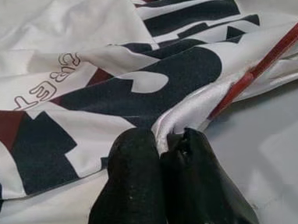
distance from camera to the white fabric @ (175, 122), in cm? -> roughly 12.8 cm
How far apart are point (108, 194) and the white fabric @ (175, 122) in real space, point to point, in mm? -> roughly 64 mm
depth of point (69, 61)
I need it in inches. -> roughly 9.2 in
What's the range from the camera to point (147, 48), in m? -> roughly 0.211 m
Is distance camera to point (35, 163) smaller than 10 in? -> yes
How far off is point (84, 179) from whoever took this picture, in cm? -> roughly 15.9 cm
